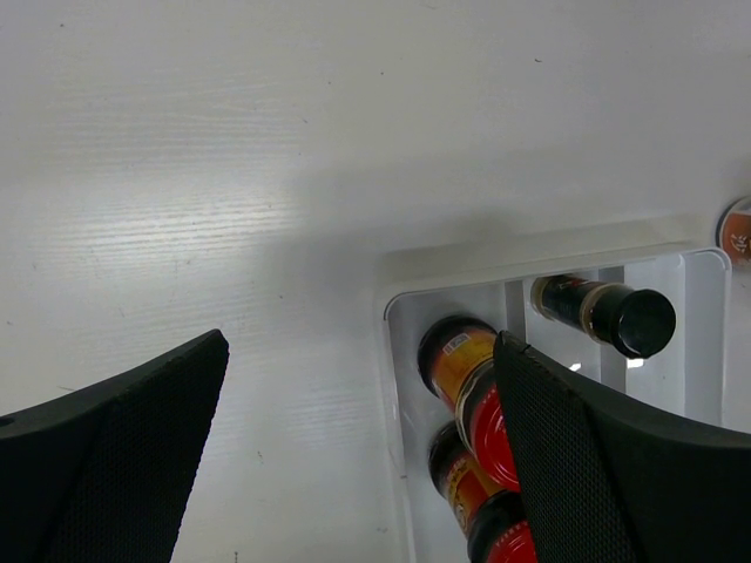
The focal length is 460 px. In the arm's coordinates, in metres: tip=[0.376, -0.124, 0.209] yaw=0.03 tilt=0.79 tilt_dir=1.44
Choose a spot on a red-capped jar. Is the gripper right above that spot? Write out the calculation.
Red-capped jar: pixel (454, 354)
Spot straight below the gripper: (324, 280)
Offset right in the image ≈ 0.079 m
Offset up in the image ≈ -0.042 m
Image right, in the arm's axes = (cos(yaw), sin(yaw)) = (cos(0.03), sin(0.03)) = (1.000, 0.030)
Image up, in the arm's axes = (-sin(yaw), cos(yaw)) = (-0.030, 1.000)
Move = offset right × image right + offset up × image up = 0.079 × (1.000, 0.030) + (-0.042) × (-0.030, 1.000) = (0.080, -0.040) m
Target = tip + move = (0.376, -0.124) + (0.080, -0.040) = (0.456, -0.164) m
Length of the move = √(0.080² + (-0.040)²) = 0.089 m
Lined up (within 0.02 m)? 0.089 ≥ 0.02, so no
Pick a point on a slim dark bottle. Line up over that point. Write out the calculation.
Slim dark bottle: pixel (624, 317)
Spot straight below the gripper: (324, 280)
Offset right in the image ≈ 0.165 m
Offset up in the image ≈ -0.012 m
Image right, in the arm's axes = (cos(yaw), sin(yaw)) = (cos(0.03), sin(0.03)) = (1.000, 0.030)
Image up, in the arm's axes = (-sin(yaw), cos(yaw)) = (-0.030, 1.000)
Move = offset right × image right + offset up × image up = 0.165 × (1.000, 0.030) + (-0.012) × (-0.030, 1.000) = (0.165, -0.007) m
Target = tip + move = (0.376, -0.124) + (0.165, -0.007) = (0.541, -0.131) m
Length of the move = √(0.165² + (-0.007)²) = 0.165 m
Lined up before the move (within 0.02 m)? 0.165 ≥ 0.02, so no
